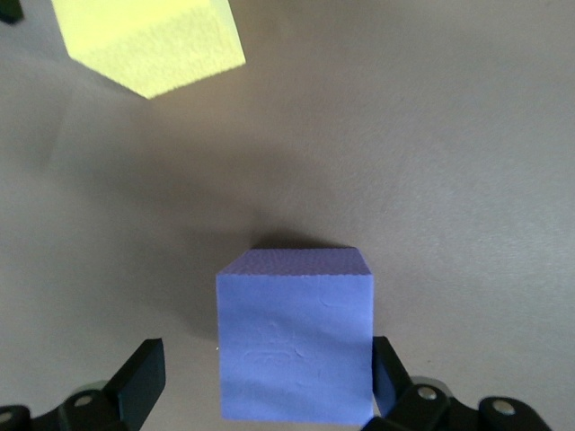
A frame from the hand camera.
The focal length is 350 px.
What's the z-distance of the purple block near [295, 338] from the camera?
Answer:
It's 13.3 centimeters away.
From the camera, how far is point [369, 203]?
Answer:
Depth: 18.3 centimeters.
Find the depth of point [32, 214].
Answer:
That's 20.6 centimeters.
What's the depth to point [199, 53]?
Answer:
It's roughly 16.3 centimeters from the lens.
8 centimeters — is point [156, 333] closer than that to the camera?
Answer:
no
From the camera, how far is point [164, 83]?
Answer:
Depth: 18.2 centimeters.
